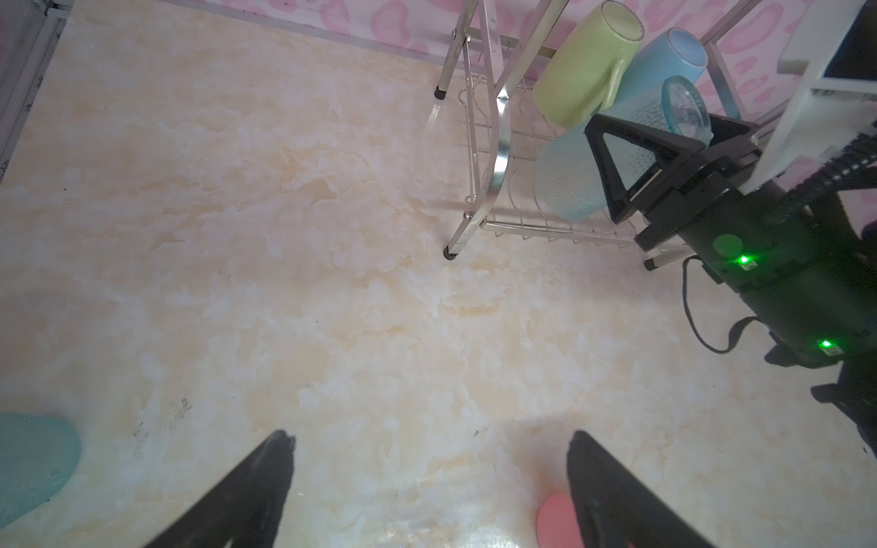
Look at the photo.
in terms of distance from the camera, is the green mug farther or closer than the pale blue tumbler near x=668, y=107?
Farther.
Is your hand currently to the right of the pale blue tumbler? (yes/no)
No.
With the gripper not moving, is it right or left that the green mug must go in the image to align with it?
Left.
To move away from the pale blue tumbler, should the gripper go up or down in the image?
Down.
